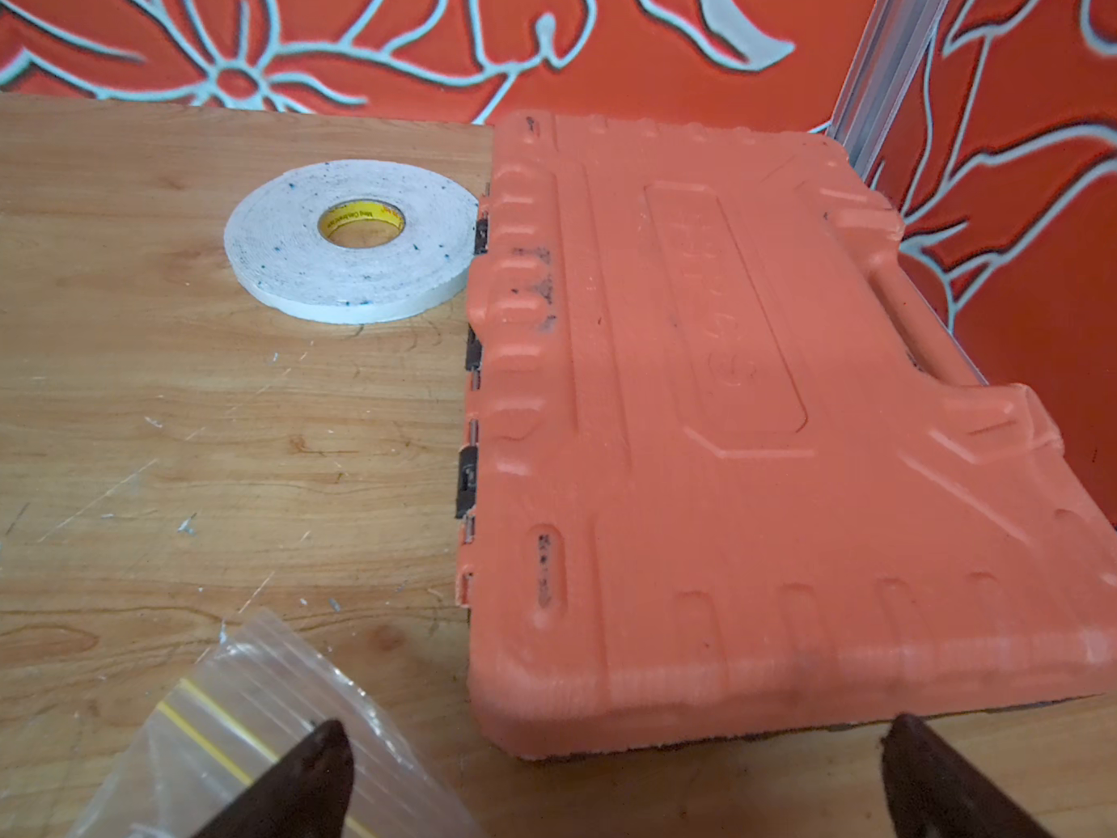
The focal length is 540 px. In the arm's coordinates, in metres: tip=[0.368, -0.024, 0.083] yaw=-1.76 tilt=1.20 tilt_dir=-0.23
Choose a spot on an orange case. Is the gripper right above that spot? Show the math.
Orange case: pixel (742, 468)
Where the gripper would land: (597, 824)
Error right in the image ≈ 0.035 m
Error up in the image ≈ 0.071 m
Image right, in the arm's axes = (cos(yaw), sin(yaw)) = (cos(-1.76), sin(-1.76)) = (-0.188, -0.982)
Image up, in the arm's axes = (-sin(yaw), cos(yaw)) = (0.982, -0.188)
Move = error right × image right + error up × image up = 0.035 × (-0.188, -0.982) + 0.071 × (0.982, -0.188) = (0.063, -0.048) m
Target = tip + move = (0.368, -0.024) + (0.063, -0.048) = (0.431, -0.072) m
Distance to move = √(0.063² + (-0.048)²) = 0.079 m
Lined up (within 0.02 m)? 0.079 ≥ 0.02, so no
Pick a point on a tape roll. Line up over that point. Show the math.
Tape roll: pixel (356, 243)
Where the gripper would land: (597, 824)
Error right in the image ≈ -0.136 m
Error up in the image ≈ 0.236 m
Image right, in the arm's axes = (cos(yaw), sin(yaw)) = (cos(-1.76), sin(-1.76)) = (-0.188, -0.982)
Image up, in the arm's axes = (-sin(yaw), cos(yaw)) = (0.982, -0.188)
Move = error right × image right + error up × image up = -0.136 × (-0.188, -0.982) + 0.236 × (0.982, -0.188) = (0.257, 0.089) m
Target = tip + move = (0.368, -0.024) + (0.257, 0.089) = (0.625, 0.065) m
Distance to move = √(0.257² + 0.089²) = 0.272 m
Lined up to begin with (within 0.02 m)? 0.272 ≥ 0.02, so no
